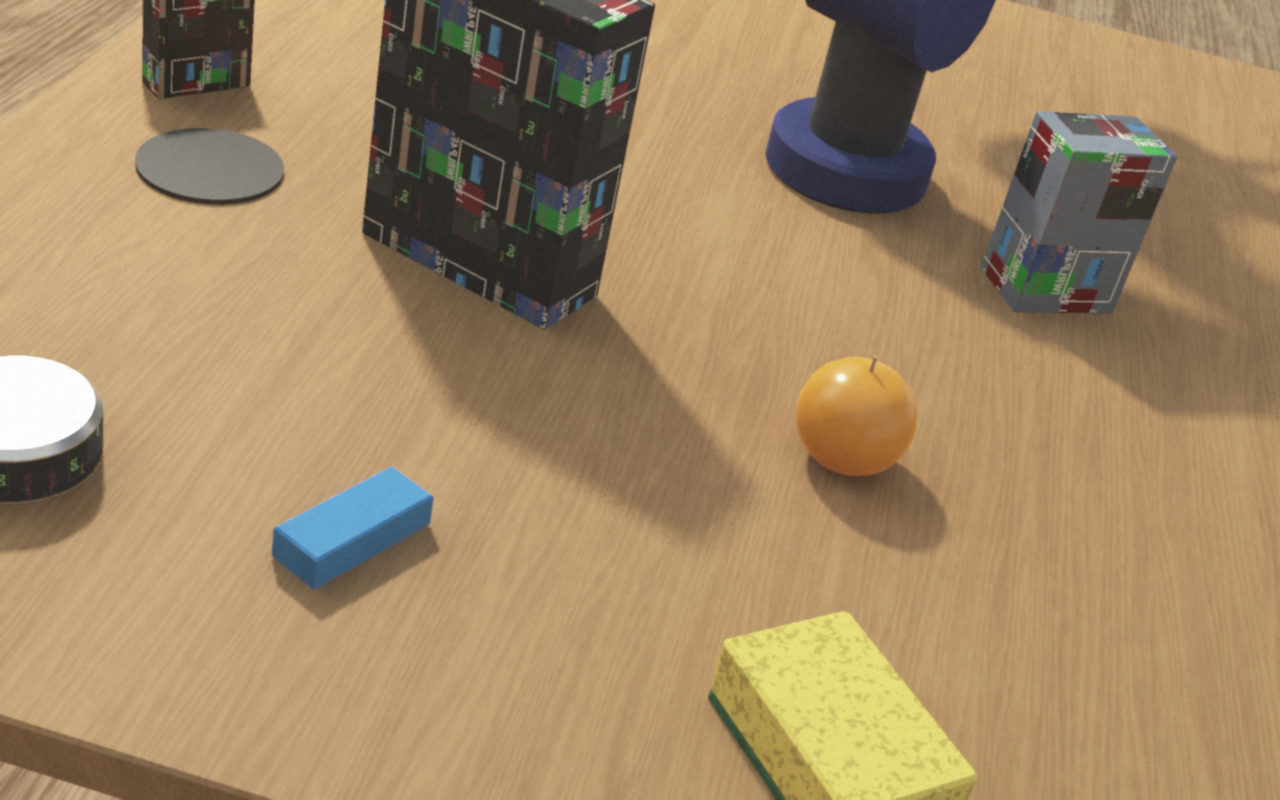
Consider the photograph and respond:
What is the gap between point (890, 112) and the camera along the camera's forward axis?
121.5 centimetres

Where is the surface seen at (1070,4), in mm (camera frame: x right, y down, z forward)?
(975, -896, 3753)

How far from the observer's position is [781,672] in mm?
766

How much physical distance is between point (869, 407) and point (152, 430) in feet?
1.282

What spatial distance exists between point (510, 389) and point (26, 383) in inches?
10.64

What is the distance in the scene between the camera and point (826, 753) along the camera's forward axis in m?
0.730

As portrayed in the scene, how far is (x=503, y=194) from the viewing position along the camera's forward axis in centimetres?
100.2

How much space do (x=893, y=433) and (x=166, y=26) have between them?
1.931 ft

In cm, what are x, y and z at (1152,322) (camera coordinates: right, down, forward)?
(36.6, -5.5, 118.2)

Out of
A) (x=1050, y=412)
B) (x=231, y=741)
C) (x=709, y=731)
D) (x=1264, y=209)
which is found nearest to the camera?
(x=231, y=741)

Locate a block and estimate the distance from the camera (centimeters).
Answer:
[351,527], 82.0 centimeters

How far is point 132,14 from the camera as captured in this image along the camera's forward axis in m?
2.843

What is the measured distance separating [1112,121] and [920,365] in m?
0.227

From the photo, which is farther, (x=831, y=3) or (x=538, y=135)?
(x=831, y=3)

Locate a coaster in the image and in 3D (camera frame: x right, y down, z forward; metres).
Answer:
(209, 166), at (-0.288, -0.156, 1.109)

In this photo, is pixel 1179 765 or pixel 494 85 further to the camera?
pixel 494 85

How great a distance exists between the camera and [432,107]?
1004mm

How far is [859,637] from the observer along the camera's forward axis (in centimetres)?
79.5

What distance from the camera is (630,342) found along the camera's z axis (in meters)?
1.038
